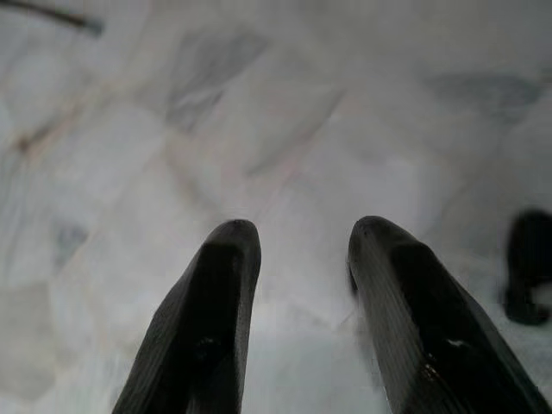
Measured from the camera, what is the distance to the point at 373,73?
73.4 cm

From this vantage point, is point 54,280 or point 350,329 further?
point 54,280

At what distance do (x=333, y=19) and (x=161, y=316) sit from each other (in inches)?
33.05

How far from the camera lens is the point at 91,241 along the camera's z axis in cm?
77.3

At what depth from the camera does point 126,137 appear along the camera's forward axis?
0.77 m

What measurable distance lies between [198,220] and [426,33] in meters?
0.65

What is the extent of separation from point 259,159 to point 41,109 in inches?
21.36

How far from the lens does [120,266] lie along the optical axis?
2.467 feet

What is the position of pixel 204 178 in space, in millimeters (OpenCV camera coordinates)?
(-148, -57, 712)

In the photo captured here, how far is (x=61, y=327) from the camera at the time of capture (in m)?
0.78

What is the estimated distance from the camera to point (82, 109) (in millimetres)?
791

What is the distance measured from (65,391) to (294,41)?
91.9 cm

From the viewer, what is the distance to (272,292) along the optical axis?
0.67 m

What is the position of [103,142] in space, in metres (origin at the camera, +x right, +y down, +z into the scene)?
(-0.389, -0.143, 0.779)

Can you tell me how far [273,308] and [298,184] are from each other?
9.48 inches

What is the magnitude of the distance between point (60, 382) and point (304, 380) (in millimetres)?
555

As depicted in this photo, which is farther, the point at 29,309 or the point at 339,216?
the point at 29,309

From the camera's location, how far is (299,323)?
659 millimetres

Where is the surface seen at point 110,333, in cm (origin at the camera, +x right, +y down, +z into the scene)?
(-35.8, 27.0, 75.0)

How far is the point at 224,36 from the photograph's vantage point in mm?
762
